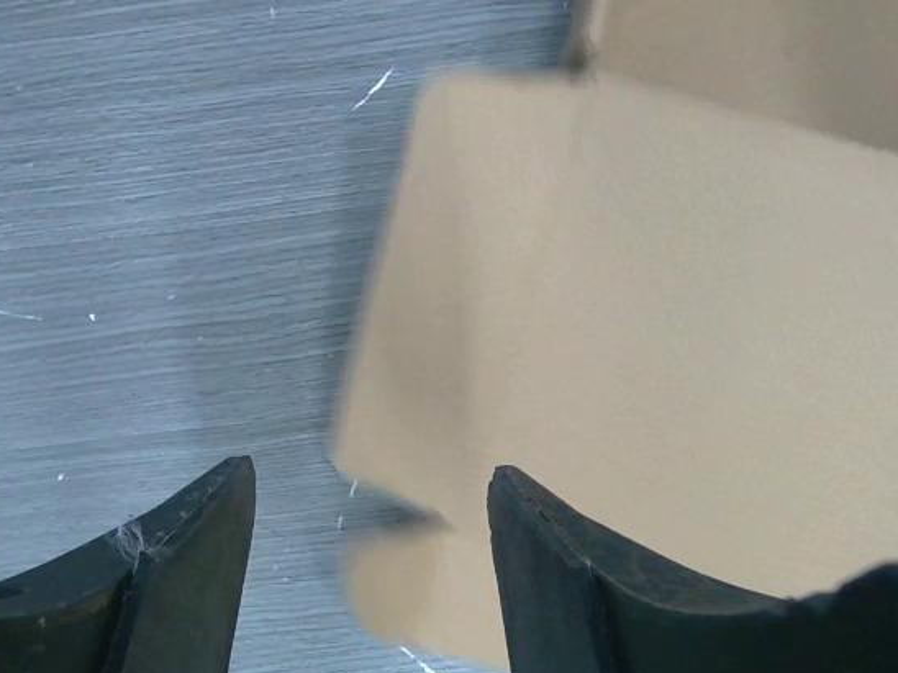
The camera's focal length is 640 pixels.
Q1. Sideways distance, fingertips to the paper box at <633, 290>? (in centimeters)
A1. 11.8 centimeters right

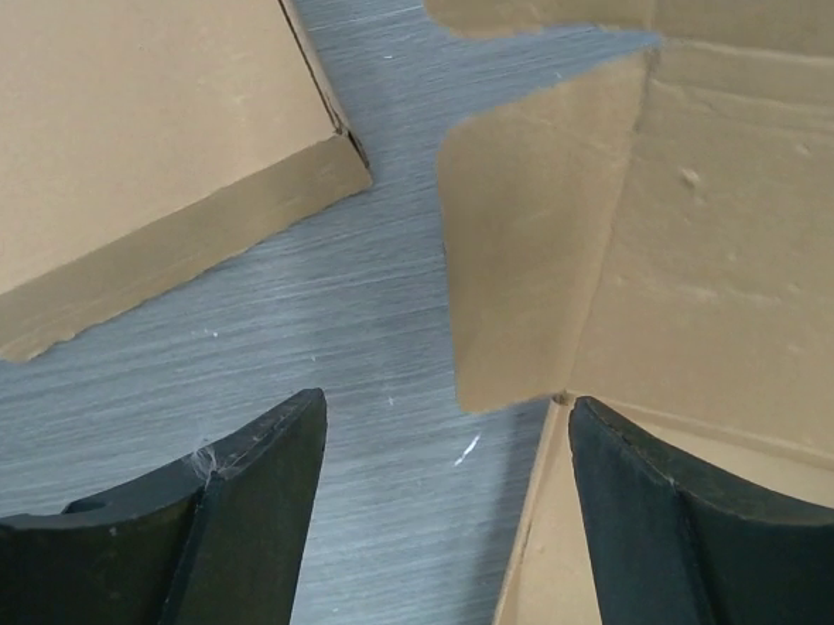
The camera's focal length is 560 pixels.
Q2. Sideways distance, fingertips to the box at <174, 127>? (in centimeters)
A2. 14.9 centimeters left

